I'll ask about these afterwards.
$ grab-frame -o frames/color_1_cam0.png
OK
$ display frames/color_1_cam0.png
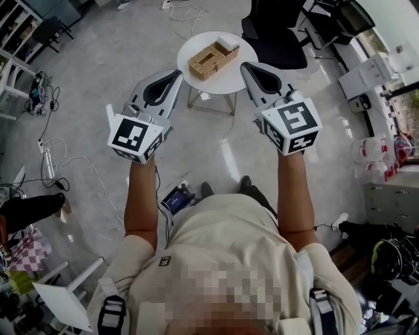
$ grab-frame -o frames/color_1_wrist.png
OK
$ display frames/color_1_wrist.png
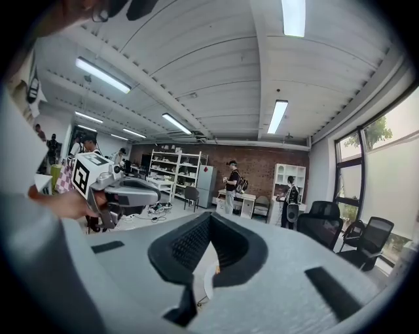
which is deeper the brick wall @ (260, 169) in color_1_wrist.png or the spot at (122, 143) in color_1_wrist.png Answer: The spot at (122, 143) in color_1_wrist.png.
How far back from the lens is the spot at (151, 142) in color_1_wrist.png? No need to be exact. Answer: 5.4 meters.
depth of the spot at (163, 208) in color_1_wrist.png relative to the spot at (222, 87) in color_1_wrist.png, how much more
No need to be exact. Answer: 0.9 meters.
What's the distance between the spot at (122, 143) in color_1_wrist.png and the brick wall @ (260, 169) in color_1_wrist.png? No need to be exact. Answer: 8.0 meters.
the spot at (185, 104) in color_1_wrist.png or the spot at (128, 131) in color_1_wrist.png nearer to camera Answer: The spot at (185, 104) in color_1_wrist.png.
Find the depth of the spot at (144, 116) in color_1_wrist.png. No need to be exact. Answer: 3.2 meters.
